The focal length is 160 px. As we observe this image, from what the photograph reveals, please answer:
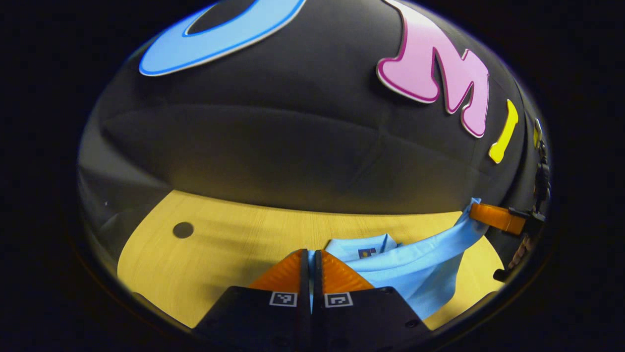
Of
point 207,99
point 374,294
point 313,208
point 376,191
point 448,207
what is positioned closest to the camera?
point 374,294

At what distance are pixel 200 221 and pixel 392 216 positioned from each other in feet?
1.62

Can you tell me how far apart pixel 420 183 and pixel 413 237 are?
0.17 meters

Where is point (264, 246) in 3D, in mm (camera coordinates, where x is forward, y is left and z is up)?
(267, 91, -150)

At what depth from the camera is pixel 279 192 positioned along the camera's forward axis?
30.5 centimetres

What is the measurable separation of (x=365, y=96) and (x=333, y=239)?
0.975 feet

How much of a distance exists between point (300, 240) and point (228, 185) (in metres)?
0.19

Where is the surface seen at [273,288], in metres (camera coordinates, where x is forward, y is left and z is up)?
(0.070, 0.024, -0.074)

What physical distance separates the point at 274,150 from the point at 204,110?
127 millimetres

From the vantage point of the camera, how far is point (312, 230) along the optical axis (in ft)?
1.07

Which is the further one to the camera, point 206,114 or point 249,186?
point 249,186

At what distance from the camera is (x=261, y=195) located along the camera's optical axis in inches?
12.34

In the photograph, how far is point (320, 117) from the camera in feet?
0.63

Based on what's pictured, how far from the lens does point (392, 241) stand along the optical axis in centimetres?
31.2

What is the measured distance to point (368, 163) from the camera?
251mm

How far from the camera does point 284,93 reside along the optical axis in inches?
6.44

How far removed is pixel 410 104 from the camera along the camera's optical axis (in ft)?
0.56

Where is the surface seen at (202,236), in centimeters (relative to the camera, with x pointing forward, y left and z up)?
(24.5, 22.4, -13.5)

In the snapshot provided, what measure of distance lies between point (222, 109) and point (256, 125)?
5.6 centimetres

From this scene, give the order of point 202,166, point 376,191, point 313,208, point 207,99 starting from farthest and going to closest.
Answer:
point 313,208, point 376,191, point 202,166, point 207,99

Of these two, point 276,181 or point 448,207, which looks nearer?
point 276,181

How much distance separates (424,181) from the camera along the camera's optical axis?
11.52 inches

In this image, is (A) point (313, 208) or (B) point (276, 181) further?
(A) point (313, 208)
